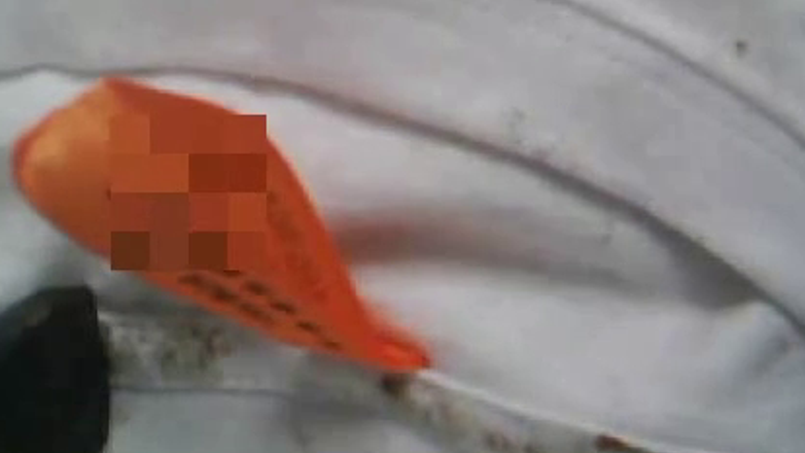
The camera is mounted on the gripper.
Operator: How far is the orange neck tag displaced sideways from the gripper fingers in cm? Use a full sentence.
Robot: The horizontal offset in the image from the tool tip to the orange neck tag is 3.0 centimeters to the left.
